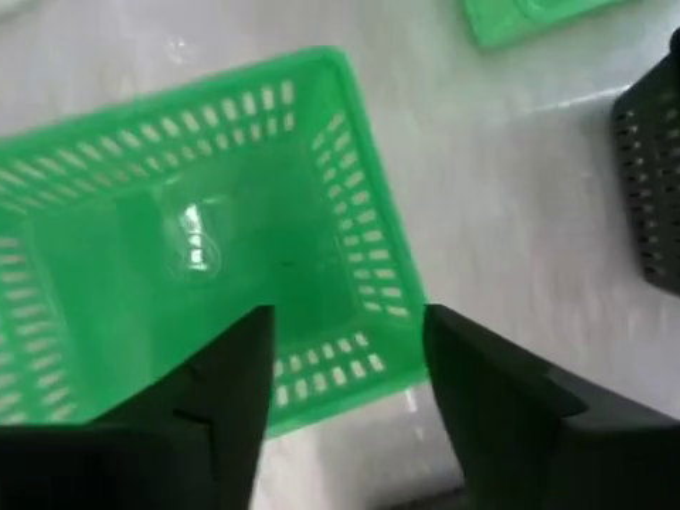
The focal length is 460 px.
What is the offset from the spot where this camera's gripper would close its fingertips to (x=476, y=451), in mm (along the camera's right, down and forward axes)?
(19, 17, -27)

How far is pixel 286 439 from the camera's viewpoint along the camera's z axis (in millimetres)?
200

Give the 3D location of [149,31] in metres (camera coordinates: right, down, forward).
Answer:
(-0.082, -0.096, 0.193)

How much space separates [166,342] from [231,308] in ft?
0.10

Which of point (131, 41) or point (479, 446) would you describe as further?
point (131, 41)

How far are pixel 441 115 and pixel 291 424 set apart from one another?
146mm

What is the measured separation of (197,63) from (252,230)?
0.08m

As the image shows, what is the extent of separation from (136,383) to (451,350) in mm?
151

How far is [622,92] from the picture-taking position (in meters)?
0.22

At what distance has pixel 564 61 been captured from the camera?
8.52 inches

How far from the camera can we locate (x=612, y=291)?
0.719 ft

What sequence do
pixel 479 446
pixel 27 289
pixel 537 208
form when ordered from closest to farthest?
pixel 479 446, pixel 27 289, pixel 537 208

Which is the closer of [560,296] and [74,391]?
[74,391]

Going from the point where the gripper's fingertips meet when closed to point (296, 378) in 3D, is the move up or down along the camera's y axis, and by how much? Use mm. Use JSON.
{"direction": "down", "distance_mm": 30}

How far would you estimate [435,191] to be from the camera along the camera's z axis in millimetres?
209

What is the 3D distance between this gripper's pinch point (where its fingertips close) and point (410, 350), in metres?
0.05

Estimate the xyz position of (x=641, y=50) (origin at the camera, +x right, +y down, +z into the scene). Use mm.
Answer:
(141, -96, 221)

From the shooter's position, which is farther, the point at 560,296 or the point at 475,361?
the point at 560,296

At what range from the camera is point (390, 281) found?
0.16m

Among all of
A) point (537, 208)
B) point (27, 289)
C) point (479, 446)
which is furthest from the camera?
point (537, 208)

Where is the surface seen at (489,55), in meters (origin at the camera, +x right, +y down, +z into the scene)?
(0.068, -0.090, 0.212)

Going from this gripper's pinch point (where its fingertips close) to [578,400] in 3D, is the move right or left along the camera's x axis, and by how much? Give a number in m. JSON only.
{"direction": "right", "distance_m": 0.028}

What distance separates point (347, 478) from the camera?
20.3 centimetres

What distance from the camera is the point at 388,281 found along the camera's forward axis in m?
0.16

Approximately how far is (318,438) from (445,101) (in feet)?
0.53

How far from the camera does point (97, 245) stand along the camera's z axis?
189 mm

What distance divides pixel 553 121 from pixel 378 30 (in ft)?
0.29
